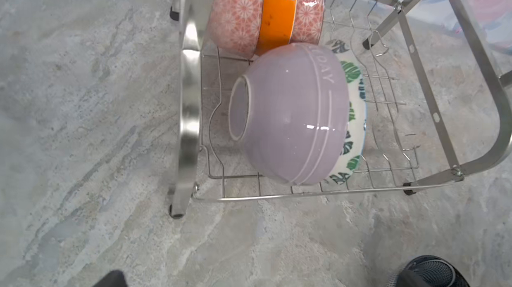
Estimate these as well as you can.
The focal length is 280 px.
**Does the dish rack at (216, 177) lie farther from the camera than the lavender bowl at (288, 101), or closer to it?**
farther

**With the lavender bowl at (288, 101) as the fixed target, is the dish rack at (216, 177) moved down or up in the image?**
up

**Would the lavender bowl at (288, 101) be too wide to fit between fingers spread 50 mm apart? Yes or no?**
yes

